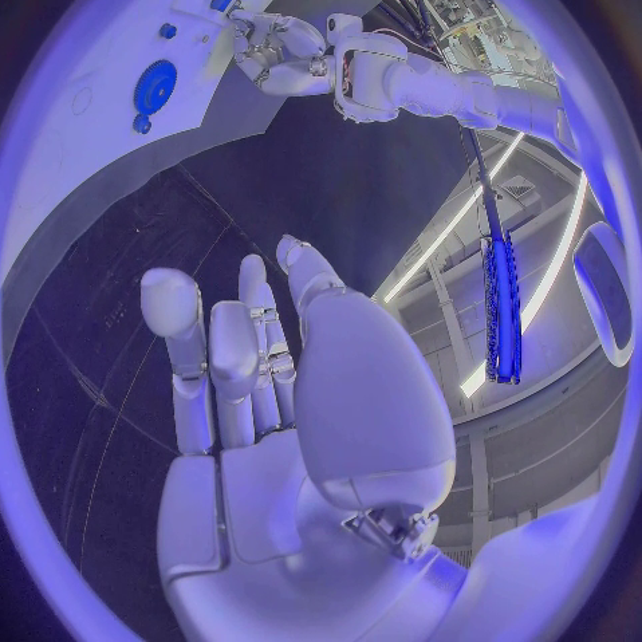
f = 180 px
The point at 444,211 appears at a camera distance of 3122 mm.
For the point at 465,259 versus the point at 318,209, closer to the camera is the point at 318,209.
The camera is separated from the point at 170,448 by 475 mm.
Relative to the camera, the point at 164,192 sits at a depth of 518 mm.
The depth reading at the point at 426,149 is 771 mm.
